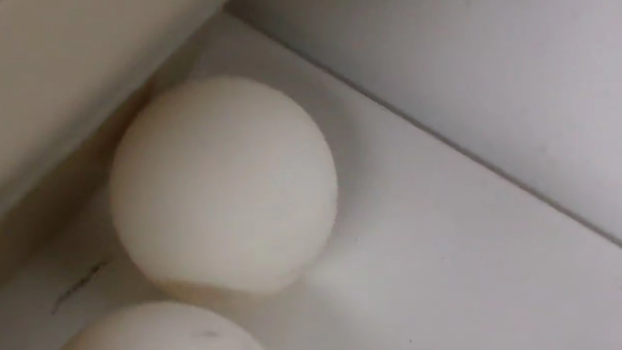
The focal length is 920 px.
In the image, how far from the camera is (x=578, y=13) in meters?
0.173

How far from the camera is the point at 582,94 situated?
0.184 m

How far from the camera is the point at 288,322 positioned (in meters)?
0.170

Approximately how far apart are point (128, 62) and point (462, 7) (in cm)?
11.4

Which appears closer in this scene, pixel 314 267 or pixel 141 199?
pixel 141 199

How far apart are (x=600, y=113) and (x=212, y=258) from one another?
0.084 metres

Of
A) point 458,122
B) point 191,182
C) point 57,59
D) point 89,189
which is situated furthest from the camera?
point 458,122

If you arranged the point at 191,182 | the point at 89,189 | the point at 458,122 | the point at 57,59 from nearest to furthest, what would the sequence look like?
the point at 57,59 → the point at 191,182 → the point at 89,189 → the point at 458,122

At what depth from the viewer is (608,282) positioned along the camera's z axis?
187 mm

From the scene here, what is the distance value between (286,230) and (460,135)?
0.228ft

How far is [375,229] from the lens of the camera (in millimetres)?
186

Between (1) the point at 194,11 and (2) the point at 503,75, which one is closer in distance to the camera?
(1) the point at 194,11

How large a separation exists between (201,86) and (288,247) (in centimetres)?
3.1

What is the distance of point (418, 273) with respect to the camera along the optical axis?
18.1 centimetres

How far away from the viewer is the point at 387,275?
0.591 ft

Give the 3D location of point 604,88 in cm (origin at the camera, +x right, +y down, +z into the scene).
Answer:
(5.4, -1.6, 18.0)

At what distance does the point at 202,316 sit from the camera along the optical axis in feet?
0.468

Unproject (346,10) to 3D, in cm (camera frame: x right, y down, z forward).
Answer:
(0.7, -3.5, 20.5)

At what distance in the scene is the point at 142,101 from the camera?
164 millimetres

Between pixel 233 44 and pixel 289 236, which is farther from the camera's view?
pixel 233 44

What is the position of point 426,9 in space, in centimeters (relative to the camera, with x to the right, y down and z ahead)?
(2.3, -3.3, 19.2)

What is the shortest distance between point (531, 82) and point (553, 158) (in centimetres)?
1.9
